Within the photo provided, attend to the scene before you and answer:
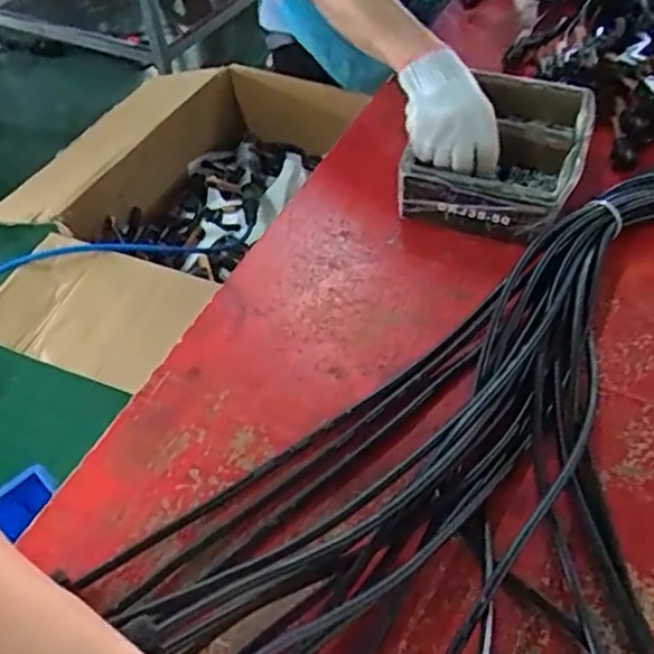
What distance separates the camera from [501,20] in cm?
104.5

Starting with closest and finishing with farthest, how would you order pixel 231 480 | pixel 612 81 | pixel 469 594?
pixel 469 594
pixel 231 480
pixel 612 81

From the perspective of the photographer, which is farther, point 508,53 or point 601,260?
point 508,53

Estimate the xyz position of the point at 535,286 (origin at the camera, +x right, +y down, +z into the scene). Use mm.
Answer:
(217, -42, 715)

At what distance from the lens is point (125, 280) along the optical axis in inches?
34.79

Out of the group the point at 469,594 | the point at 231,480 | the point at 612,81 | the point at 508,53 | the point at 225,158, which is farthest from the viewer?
the point at 225,158

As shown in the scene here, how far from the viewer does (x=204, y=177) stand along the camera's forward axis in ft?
4.01

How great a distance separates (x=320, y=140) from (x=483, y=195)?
560 mm

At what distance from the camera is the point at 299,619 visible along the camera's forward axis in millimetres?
513

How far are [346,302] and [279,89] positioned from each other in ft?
2.04

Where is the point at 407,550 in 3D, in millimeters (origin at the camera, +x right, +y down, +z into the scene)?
(61, 171, 525)

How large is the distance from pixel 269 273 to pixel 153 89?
2.054 feet

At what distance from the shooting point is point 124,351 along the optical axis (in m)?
0.83

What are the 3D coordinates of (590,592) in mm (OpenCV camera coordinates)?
(197, 199, 515)

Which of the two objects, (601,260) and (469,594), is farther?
(601,260)

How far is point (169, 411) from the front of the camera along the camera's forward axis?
64.4 cm

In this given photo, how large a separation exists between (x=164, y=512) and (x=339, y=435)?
6.43 inches

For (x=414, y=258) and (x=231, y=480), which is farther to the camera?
(x=414, y=258)

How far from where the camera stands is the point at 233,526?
1.859 ft

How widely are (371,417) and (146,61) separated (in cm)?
226.8

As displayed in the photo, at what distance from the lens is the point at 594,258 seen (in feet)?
2.42

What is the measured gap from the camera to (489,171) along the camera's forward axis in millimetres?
810

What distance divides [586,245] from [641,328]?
0.12 meters
